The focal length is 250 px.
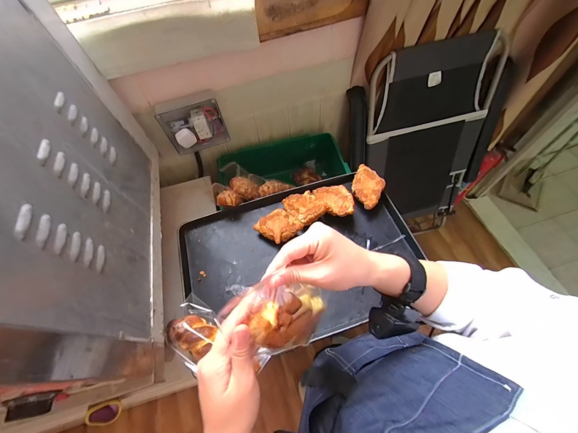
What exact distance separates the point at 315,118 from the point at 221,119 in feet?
1.118

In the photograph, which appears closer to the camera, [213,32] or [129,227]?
[129,227]

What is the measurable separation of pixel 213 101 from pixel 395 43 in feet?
1.728

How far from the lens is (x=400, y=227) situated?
2.236 ft

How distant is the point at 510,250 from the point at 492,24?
1.229m

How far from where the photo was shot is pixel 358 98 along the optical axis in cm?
83.4

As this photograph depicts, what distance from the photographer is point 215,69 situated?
66.8 centimetres

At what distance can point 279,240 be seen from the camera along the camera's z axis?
0.659 metres

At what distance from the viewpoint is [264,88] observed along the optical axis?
30.46 inches

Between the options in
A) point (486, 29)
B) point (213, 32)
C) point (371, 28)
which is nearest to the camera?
point (213, 32)

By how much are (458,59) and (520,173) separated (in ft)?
3.177

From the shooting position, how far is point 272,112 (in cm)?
84.8

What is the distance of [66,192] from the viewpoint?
0.367 metres

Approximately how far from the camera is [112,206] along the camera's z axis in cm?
46.7

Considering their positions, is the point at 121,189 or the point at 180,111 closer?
the point at 121,189

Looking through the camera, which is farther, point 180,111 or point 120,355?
point 180,111

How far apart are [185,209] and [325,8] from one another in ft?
2.168

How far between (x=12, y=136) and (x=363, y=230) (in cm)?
68.0

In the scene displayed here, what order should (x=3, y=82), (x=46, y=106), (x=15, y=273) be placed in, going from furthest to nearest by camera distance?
(x=46, y=106), (x=3, y=82), (x=15, y=273)

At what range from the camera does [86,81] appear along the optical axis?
488 mm

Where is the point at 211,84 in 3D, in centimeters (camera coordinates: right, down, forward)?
(-21.5, -36.5, 70.4)

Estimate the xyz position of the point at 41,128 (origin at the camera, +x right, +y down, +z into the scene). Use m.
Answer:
(-0.347, -0.123, 0.355)

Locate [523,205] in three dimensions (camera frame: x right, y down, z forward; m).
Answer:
(1.384, -0.063, 1.501)
